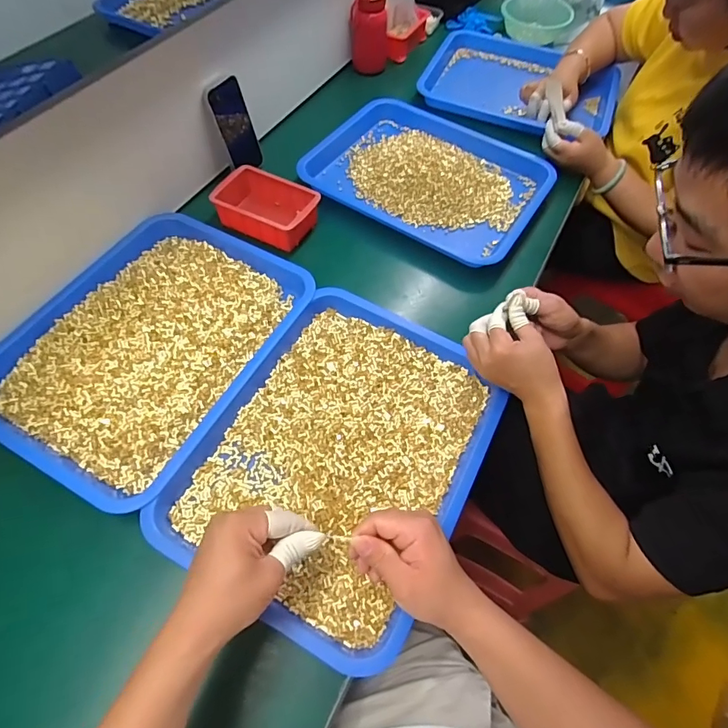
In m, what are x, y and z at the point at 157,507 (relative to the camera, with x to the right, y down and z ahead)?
(-0.221, 0.154, 0.478)

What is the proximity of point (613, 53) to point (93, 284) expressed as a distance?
1.063 m

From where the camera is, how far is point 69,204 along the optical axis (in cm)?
68.0

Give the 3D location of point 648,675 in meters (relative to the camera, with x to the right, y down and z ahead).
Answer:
(0.725, 0.793, 1.139)

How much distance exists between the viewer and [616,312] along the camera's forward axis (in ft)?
3.419

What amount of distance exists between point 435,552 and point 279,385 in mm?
284

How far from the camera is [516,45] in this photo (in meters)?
1.018

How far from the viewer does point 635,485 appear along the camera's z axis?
24.23 inches

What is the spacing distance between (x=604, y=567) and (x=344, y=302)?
43.4 centimetres

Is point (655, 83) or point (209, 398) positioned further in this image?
point (655, 83)

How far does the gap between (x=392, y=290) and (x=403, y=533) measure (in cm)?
45.4

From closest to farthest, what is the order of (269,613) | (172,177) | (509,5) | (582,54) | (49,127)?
(269,613)
(49,127)
(172,177)
(582,54)
(509,5)

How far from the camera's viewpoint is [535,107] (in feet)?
2.765

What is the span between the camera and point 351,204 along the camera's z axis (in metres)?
0.748

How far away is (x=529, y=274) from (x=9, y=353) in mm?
734

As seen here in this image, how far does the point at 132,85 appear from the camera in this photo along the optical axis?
631mm

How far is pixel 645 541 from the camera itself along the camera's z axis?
0.448 m

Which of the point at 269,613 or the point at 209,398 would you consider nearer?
the point at 269,613

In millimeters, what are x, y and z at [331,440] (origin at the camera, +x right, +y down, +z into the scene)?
(-39, 91, 532)

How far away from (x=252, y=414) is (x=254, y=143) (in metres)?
0.499

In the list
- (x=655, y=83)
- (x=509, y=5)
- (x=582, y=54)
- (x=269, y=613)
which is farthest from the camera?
(x=509, y=5)

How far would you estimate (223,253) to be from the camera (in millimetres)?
671

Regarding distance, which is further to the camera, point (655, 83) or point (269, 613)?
point (655, 83)
